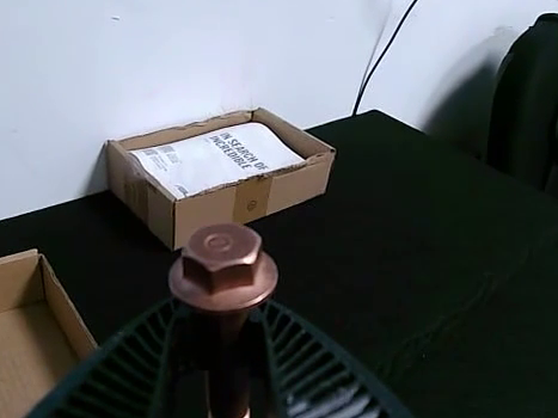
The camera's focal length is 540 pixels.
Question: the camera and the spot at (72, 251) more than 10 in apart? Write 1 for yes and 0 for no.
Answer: 1

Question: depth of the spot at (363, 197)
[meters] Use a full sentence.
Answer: The spot at (363, 197) has a depth from the camera of 0.570 m.

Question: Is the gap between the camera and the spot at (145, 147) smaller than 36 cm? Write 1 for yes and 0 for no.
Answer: 0

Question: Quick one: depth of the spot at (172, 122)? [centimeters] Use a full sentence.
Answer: Measured from the camera, the spot at (172, 122) is 51.1 cm away.

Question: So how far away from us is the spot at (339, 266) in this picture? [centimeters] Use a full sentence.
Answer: From the viewpoint of this photo, the spot at (339, 266) is 46.8 cm away.

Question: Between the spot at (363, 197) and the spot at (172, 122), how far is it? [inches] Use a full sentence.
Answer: Taking depth into account, the spot at (172, 122) and the spot at (363, 197) are 8.3 in apart.

